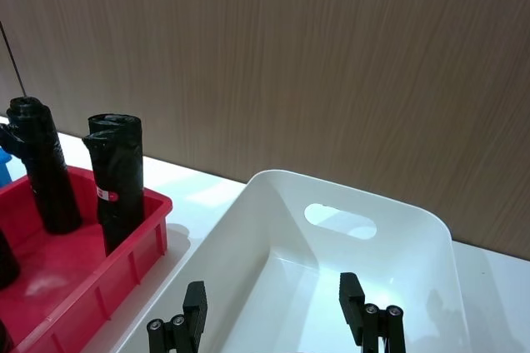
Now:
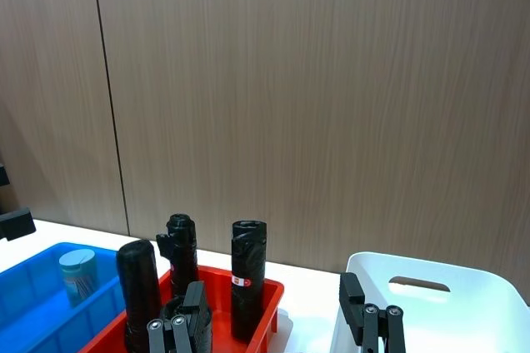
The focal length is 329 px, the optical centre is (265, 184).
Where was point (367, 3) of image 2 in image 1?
out of view
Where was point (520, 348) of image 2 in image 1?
[434, 307]
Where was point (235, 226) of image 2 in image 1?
[93, 120]
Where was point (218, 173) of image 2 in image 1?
[125, 51]
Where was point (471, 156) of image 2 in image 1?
[448, 53]
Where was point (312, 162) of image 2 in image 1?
[239, 44]
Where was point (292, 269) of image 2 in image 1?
[217, 180]
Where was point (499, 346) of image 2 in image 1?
[416, 297]
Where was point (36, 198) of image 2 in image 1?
out of view
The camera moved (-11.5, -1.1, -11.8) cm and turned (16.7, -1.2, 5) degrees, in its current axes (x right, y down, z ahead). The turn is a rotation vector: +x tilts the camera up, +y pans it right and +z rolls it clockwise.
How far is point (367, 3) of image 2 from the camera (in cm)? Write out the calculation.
Match in image 1: out of view, so can't triangulate
Estimated depth ≈ 47.1 cm
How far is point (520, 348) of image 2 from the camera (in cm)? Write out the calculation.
Match in image 1: (434, 307)
Lens distortion: small
With the camera's turn undone = (434, 307) rotated by (-16.7, 1.2, -5) degrees = (489, 416)
Disparity in y = 416 − 348 = 68 px
Pixels from centre = 416 − 184 = 232 px
Depth = (focal length × move down − pixels from centre × move ahead) / disparity = (329 × (-1.1) − 232 × (-11.8)) / 68 = (-361.9 − (-2737.6)) / 68 = 2375.7 / 68 = 34.9 cm
